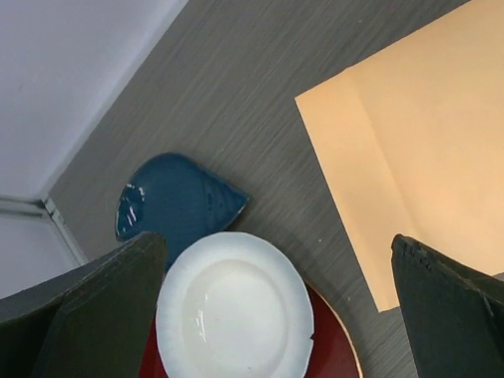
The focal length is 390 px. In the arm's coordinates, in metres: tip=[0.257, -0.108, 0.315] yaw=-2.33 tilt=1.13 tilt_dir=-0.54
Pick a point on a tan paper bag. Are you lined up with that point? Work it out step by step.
Tan paper bag: at (459, 142)
Where the gripper would land if lowered straight down: (378, 255)
Offset right in the image ≈ 0.069 m
Offset up in the image ≈ 0.086 m
Image right, in the arm's axes = (cos(yaw), sin(yaw)) = (cos(-2.33), sin(-2.33)) = (-0.688, -0.725)
Image up, in the arm's axes = (-sin(yaw), cos(yaw)) = (0.725, -0.688)
Move = offset right × image right + offset up × image up = 0.069 × (-0.688, -0.725) + 0.086 × (0.725, -0.688) = (0.015, -0.109) m
New position = tip + move = (0.257, -0.108) + (0.015, -0.109) = (0.272, -0.217) m
Distance to move = √(0.015² + (-0.109)²) = 0.110 m
Lined up (within 0.02 m)? 0.110 ≥ 0.02, so no
